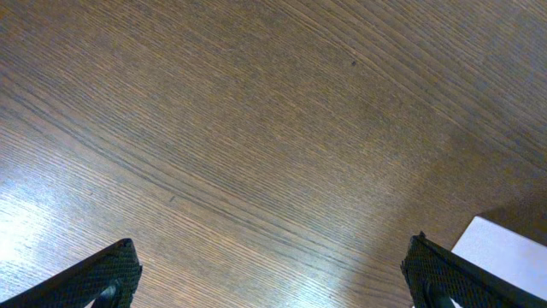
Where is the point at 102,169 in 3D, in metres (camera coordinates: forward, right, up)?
(0.214, -0.134, -0.012)

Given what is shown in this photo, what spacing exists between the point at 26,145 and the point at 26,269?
0.329 ft

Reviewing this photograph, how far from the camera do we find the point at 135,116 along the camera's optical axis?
211 mm

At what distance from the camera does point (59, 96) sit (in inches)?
8.04

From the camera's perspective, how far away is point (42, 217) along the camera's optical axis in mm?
215

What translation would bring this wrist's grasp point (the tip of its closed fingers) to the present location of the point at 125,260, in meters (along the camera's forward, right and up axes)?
(-0.008, -0.046, 0.000)

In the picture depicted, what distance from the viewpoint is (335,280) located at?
0.799ft

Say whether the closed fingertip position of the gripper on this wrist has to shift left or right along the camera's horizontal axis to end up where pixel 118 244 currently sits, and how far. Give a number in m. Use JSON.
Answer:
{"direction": "left", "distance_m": 0.048}

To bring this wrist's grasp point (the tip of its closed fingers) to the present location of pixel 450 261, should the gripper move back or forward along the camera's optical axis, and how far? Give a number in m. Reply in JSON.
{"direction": "back", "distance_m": 0.022}

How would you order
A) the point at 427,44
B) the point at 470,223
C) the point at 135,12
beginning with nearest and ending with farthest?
the point at 135,12 < the point at 427,44 < the point at 470,223

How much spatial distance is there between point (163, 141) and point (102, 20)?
9.7 cm

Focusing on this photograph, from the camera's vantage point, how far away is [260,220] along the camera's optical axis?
0.230m

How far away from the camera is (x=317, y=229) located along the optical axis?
236 millimetres

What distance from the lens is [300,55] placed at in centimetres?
21.5

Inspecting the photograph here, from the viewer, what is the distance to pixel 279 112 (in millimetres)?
219

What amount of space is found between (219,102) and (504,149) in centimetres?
24.8

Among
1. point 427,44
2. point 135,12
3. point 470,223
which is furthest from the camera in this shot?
point 470,223

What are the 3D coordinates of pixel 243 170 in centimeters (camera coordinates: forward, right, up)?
(22.3, -2.5, -1.3)

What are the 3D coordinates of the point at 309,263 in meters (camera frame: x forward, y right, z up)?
(0.239, 0.030, -0.094)

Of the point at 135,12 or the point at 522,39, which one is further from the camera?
the point at 522,39

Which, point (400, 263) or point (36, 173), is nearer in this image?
point (36, 173)

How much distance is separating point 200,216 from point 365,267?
15.0 cm

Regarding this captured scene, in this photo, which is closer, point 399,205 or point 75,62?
point 75,62

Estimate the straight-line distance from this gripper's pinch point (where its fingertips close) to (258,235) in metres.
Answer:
0.141

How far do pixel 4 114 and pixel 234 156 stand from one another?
0.171 metres

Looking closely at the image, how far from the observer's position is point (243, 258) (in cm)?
23.4

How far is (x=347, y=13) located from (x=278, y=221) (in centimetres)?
17.4
